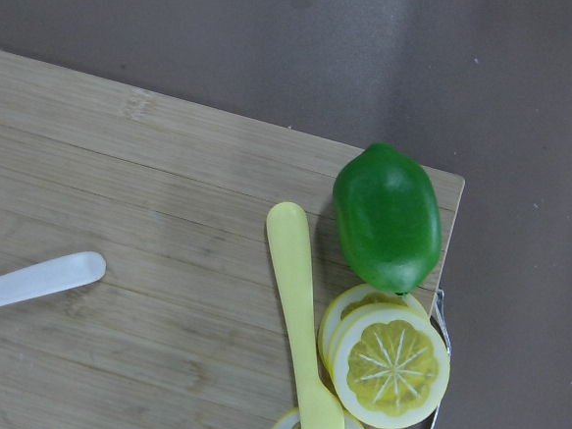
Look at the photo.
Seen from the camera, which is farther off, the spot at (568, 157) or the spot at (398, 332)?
The spot at (568, 157).
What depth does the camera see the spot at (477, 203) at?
Approximately 26.6 centimetres.
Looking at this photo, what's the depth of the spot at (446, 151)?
Approximately 26.9 centimetres.
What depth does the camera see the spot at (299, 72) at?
Approximately 27.4 centimetres.
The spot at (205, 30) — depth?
Approximately 27.6 centimetres.
